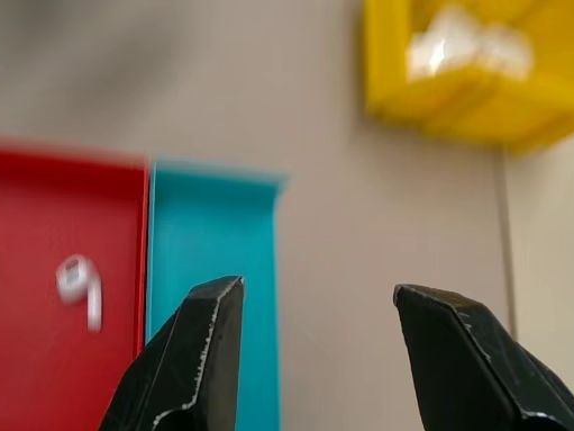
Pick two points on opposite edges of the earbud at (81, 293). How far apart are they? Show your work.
Physical size ≈ 1.9 cm
Opposite edges: (60, 296), (100, 291)
Size in the image = √((100 - 60)² + (296 - 291)²) = 40 px
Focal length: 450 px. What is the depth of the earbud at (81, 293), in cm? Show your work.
Depth = focal length × physical size / size in the image = 450 × 1.9 / 40 = 21.4 cm
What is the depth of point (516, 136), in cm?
31.9
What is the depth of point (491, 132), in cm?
31.3
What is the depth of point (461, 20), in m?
0.325
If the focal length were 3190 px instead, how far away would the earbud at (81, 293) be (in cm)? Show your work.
Depth = focal length × physical size / size in the image = 3190 × 1.9 / 40 = 151.5 cm
